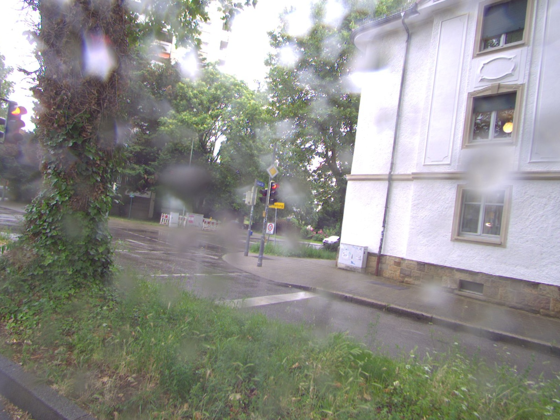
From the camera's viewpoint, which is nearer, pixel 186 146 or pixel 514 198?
pixel 514 198

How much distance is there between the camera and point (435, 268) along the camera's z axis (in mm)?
11886

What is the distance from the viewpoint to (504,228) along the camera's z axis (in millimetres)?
10705

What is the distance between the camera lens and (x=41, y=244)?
4.01m

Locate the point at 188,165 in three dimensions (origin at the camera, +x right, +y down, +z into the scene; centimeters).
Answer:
(-881, -411, 3283)

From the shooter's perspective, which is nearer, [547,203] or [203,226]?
[547,203]

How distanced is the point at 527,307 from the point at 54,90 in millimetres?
12048

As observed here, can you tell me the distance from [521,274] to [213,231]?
28.5 metres

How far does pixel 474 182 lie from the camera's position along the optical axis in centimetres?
1147

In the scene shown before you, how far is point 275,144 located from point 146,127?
2593 centimetres

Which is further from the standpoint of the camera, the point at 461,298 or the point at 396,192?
the point at 396,192

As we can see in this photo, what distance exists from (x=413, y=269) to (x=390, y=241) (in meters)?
1.53

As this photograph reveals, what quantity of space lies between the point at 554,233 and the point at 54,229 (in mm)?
11882

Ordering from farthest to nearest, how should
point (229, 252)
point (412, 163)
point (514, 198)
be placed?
point (229, 252)
point (412, 163)
point (514, 198)

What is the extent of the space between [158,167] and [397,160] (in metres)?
24.2

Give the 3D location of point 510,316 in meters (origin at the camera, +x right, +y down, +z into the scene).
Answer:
(5.89, 2.63, 9.05)

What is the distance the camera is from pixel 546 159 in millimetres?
10242

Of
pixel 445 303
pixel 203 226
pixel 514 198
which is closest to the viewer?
pixel 445 303

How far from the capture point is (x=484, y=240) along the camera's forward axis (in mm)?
10987

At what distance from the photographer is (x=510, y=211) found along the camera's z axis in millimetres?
10668

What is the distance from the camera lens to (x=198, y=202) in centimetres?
4790

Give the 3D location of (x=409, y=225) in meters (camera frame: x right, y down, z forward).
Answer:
(4.70, 0.55, 12.81)

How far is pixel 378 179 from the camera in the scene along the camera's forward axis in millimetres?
14100
